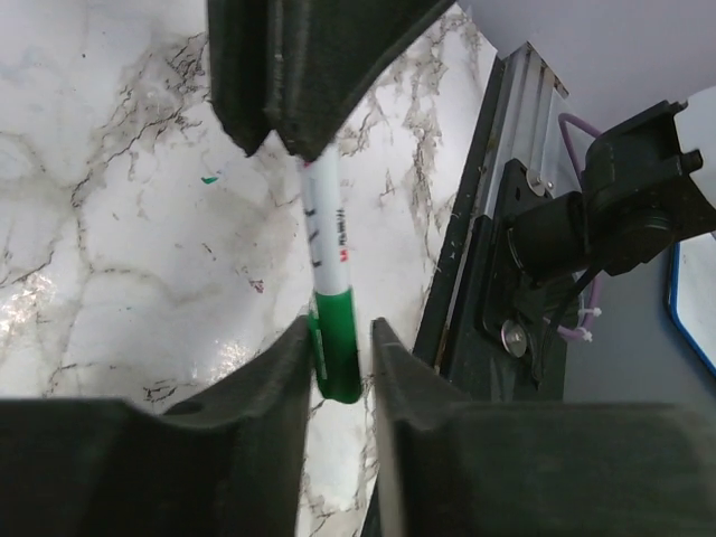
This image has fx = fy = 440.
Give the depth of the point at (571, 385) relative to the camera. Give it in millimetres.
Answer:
377 millimetres, roughly.
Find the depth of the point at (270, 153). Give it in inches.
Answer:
I'd estimate 10.1 inches.
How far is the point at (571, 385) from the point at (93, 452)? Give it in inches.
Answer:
Around 16.0 inches.
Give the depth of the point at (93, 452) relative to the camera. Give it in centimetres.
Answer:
It's roughly 3.5 centimetres from the lens.
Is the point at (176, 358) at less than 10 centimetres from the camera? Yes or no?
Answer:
No.
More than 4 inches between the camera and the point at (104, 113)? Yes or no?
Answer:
Yes.
